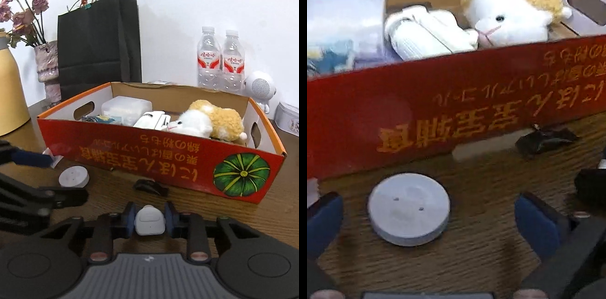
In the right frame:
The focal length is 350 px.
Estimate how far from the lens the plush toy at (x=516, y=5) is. About 26.3 cm
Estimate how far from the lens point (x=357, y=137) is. About 16.9 cm
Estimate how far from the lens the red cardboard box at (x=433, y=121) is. About 18.1 cm
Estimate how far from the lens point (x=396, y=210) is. About 16.6 cm
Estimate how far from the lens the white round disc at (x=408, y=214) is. About 16.5 cm
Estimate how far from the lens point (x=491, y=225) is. About 17.5 cm
